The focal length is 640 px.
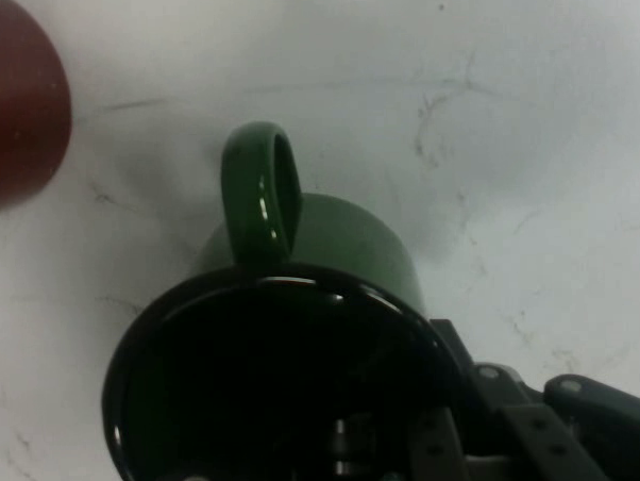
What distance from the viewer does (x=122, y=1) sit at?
224 mm

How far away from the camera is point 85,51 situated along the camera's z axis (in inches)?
9.05

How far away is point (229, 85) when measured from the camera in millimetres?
228

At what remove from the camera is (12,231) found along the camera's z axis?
9.94 inches

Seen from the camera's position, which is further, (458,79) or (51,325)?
(51,325)

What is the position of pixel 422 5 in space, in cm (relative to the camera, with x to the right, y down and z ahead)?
(3.4, -7.7, 21.2)

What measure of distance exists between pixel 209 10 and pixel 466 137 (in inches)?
3.87

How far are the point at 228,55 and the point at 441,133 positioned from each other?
0.079m

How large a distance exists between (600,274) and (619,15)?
3.45 inches

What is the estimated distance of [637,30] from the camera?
208 mm

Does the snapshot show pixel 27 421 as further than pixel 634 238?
Yes

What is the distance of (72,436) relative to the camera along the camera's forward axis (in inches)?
10.93

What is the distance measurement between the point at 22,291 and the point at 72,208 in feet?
0.139

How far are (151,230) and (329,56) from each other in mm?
93

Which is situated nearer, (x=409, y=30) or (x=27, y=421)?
(x=409, y=30)

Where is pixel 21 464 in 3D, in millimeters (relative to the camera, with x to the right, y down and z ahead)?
(-131, 98, 285)

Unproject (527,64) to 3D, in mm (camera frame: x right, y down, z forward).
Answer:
(68, -58, 214)

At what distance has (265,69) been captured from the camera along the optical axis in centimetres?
22.5

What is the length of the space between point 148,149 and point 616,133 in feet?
0.537

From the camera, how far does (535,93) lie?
216 mm

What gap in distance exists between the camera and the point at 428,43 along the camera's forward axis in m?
0.215
